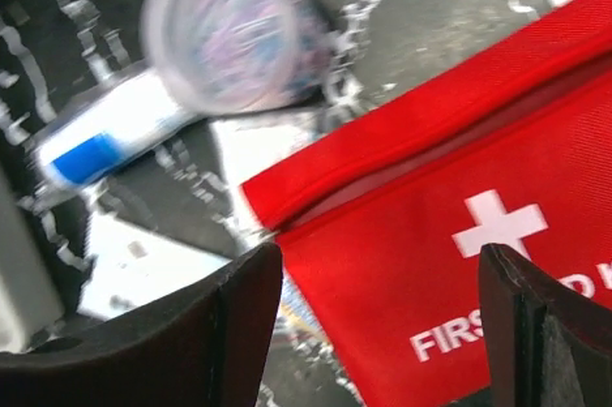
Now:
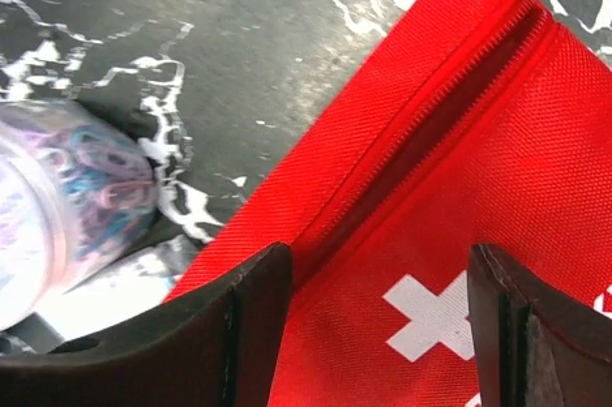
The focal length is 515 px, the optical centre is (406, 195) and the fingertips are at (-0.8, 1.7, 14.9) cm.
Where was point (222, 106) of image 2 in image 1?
[400, 28]
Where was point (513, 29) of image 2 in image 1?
out of view
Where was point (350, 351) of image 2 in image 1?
[422, 233]
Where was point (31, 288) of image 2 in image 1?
[254, 93]
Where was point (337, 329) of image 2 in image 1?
[421, 212]
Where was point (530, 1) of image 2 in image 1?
out of view
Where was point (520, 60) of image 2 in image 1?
out of view
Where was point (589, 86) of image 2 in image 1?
out of view
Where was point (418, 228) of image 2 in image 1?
[508, 160]
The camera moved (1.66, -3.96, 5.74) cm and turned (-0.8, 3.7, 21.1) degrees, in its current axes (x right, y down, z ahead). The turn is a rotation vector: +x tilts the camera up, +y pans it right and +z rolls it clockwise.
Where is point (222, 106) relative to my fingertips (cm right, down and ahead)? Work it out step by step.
Same point in image 1: (400, 28)
Lens distortion: small
Corrected for the turn = (400, 28) rotated by (0.8, -3.7, -21.1) degrees = (306, 39)
Disparity in x = 306 - 222 = 84 px
Pixels from centre = 306 - 406 = -100 px
Depth = (focal length · move right - pixels from centre · move ahead) / disparity = (515 · 1.66 - (-100) · 5.74) / 84 = (854.9 - (-574)) / 84 = 1428.9 / 84 = 17.0 cm
Right of the camera = (x - centre x) · depth / focal length = (222 - 406) · 17.0 / 515 = -6.1 cm
Down from the camera = (y - centre y) · depth / focal length = (106 - 195) · 17.0 / 515 = -2.9 cm
Offset = (right, down, depth) - fingertips = (-6.1, -2.9, 17.0) - (-0.8, 1.7, 14.9) = (-5.3, -4.6, 2.1) cm
Between the fingers? no
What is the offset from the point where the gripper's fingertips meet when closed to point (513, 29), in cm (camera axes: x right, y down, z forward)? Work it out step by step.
Same point in image 1: out of view, so can't triangulate
Depth ≈ 15.0 cm
Right of the camera = (x - centre x) · depth / focal length = (513 - 406) · 15.0 / 515 = 3.1 cm
Down from the camera = (y - centre y) · depth / focal length = (29 - 195) · 15.0 / 515 = -4.8 cm
Offset = (right, down, depth) - fingertips = (3.1, -4.8, 15.0) - (-0.8, 1.7, 14.9) = (3.9, -6.5, 0.1) cm
Between the fingers? no
